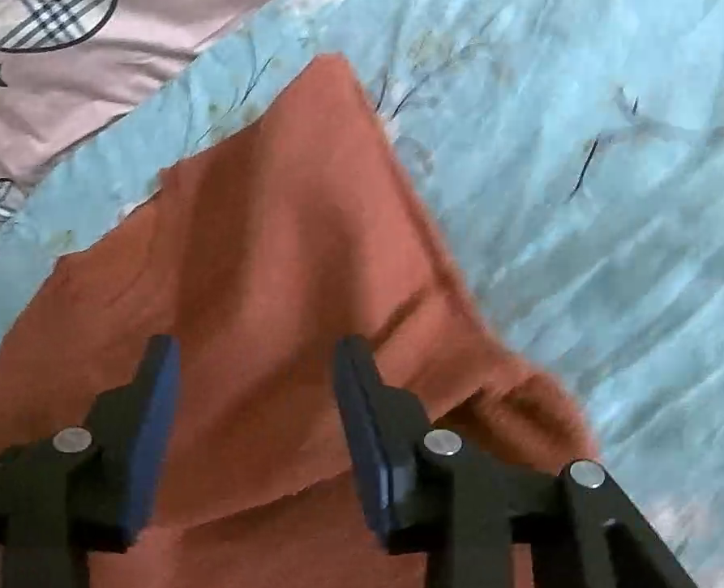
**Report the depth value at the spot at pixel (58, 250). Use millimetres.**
Approx. 429 millimetres.

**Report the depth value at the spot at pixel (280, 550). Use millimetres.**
Approx. 203 millimetres.

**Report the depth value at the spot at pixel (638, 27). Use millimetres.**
Approx. 191 millimetres.

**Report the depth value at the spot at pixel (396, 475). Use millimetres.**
Approx. 80 millimetres.

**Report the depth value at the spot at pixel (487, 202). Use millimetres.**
Approx. 221 millimetres.

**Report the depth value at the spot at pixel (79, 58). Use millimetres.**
Approx. 367 millimetres.

